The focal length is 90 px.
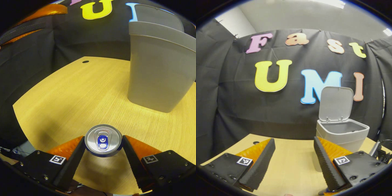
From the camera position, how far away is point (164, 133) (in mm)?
175

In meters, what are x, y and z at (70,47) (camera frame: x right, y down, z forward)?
(-0.291, -0.586, 0.713)

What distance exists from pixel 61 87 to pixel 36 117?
0.192 meters

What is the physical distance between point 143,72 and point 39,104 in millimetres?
396

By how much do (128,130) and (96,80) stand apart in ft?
0.898

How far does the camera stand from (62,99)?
32.1 cm

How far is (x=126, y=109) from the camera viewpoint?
0.849 feet

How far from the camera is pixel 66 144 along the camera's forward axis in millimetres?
109

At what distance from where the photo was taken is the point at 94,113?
26.0 centimetres

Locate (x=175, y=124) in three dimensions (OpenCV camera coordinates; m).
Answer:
(0.250, 0.096, 0.184)

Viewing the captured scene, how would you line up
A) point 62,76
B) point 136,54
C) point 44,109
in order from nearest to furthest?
point 136,54 < point 44,109 < point 62,76

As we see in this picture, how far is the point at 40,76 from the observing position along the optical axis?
2.662ft

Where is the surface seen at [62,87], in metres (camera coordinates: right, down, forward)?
(-0.165, -0.057, 0.377)

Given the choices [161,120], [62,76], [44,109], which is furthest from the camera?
[62,76]

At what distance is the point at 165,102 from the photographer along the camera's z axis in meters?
0.200

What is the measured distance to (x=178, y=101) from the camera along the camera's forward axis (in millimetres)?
174

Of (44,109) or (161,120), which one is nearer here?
(161,120)

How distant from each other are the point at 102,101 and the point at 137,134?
161 mm

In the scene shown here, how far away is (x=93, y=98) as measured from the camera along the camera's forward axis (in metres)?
0.307

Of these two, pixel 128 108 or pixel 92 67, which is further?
pixel 92 67

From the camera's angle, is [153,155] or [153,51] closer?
[153,155]

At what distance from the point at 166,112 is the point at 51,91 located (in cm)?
47.8

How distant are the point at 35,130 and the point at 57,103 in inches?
5.68
